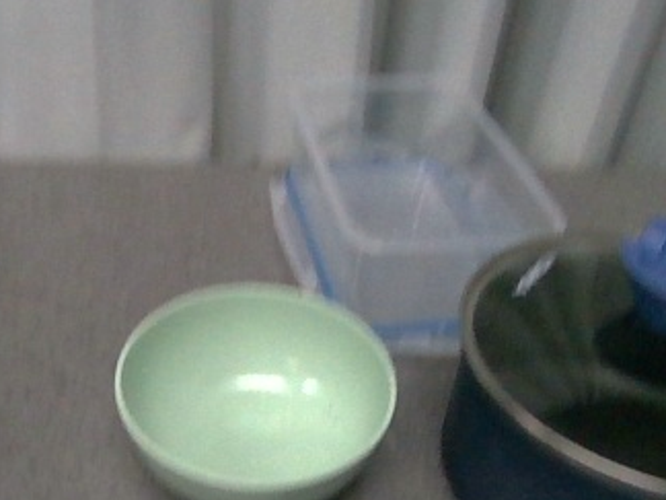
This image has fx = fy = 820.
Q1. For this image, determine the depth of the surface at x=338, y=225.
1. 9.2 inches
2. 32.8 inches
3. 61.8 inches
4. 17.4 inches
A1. 4

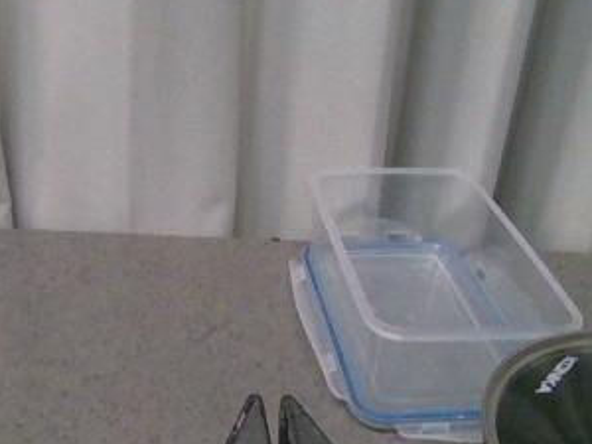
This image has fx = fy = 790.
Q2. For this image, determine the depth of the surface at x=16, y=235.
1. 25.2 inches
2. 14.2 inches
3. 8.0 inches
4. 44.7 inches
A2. 1

